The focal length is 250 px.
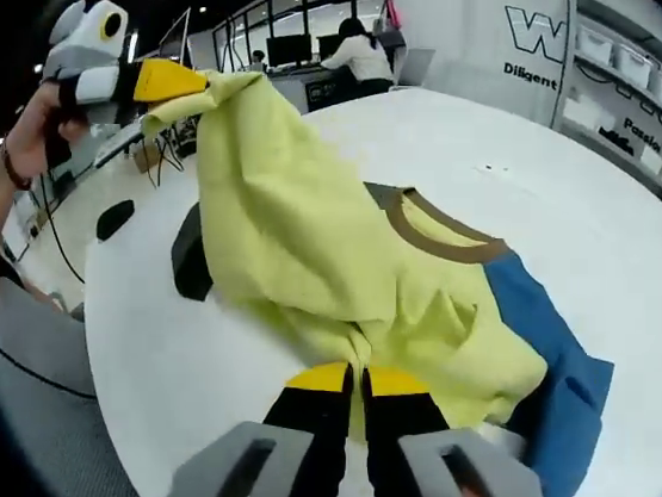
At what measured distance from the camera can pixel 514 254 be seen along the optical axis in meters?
0.200

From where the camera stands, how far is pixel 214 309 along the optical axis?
0.668 feet

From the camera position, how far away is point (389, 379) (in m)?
0.090

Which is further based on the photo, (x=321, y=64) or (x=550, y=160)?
(x=321, y=64)

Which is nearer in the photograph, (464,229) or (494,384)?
(494,384)

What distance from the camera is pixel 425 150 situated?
381 millimetres

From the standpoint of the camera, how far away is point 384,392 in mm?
82

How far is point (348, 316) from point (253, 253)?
0.073 metres

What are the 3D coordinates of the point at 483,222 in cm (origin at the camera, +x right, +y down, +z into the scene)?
(17.0, -3.0, 24.4)

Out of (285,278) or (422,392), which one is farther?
(285,278)

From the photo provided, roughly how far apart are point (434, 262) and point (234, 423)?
0.208 m

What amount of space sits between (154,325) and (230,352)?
99 mm

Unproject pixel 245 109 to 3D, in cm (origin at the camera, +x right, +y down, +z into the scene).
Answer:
(-5.6, -8.7, 13.4)

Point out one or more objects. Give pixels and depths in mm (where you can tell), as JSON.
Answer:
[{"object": "blue sleeve", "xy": [561, 364]}, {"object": "seated person", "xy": [357, 54], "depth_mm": 1495}, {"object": "brown neckband", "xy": [434, 233], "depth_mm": 235}, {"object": "garment", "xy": [315, 250], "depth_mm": 146}, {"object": "bench", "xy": [530, 179], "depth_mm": 306}]

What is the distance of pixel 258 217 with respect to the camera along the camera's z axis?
156 millimetres

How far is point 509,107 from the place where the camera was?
685 mm

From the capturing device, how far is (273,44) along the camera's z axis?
189.7 cm

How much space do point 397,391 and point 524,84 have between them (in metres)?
1.116
